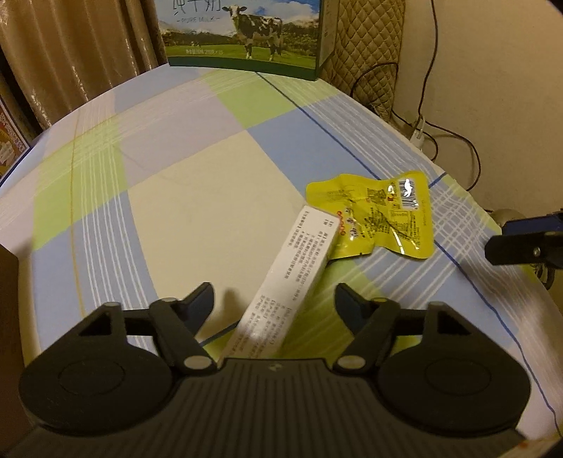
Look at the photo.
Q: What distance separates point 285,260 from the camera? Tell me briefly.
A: Seen from the camera, point 285,260 lies at a depth of 5.9 inches.
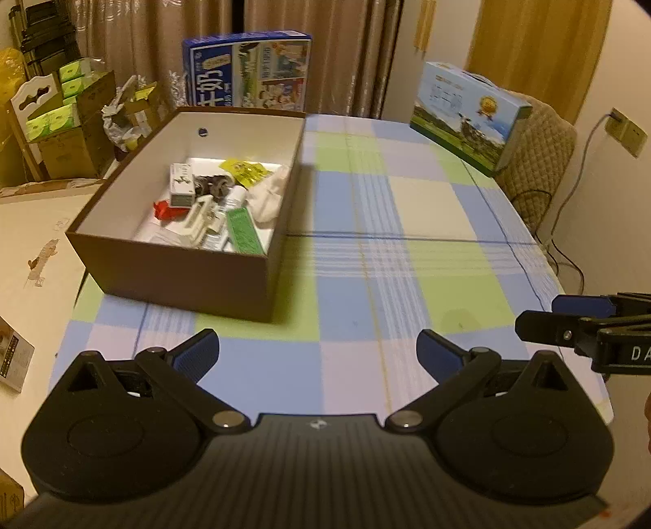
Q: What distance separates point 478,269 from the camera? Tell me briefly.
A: Seen from the camera, point 478,269 lies at a depth of 17.4 inches.
